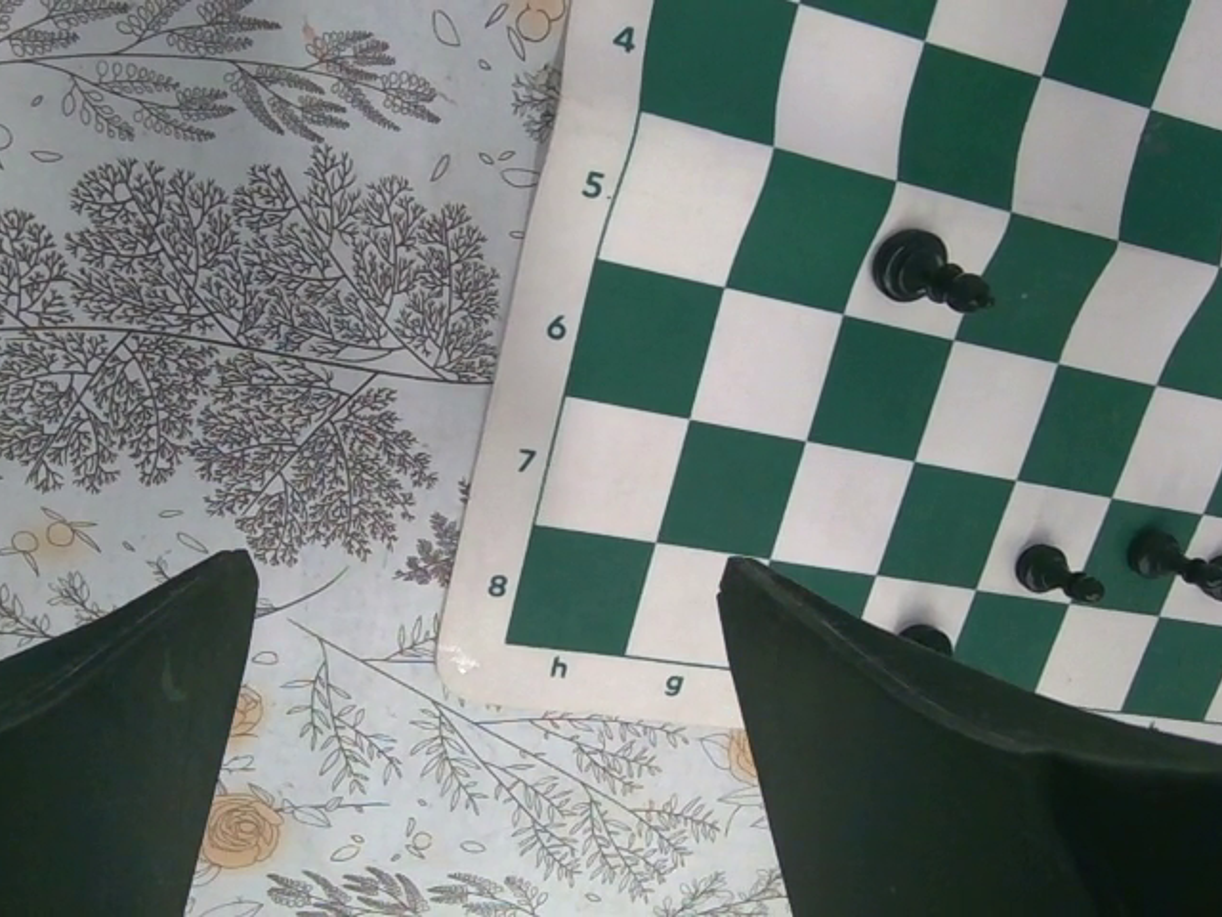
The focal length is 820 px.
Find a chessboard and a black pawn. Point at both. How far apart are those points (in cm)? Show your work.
Chessboard: pixel (821, 428), depth ≈ 23.8 cm
Black pawn: pixel (911, 268), depth ≈ 22.0 cm
Difference in the image plane ≈ 4.6 cm
Depth difference = 23.8 − 22.0 = 1.8 cm
Distance = √(difference in the image plane² + depth difference²) = √(4.6² + 1.8²) = 4.9 cm
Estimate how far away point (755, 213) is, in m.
0.22
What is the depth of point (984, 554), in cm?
25.8
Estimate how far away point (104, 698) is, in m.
0.09
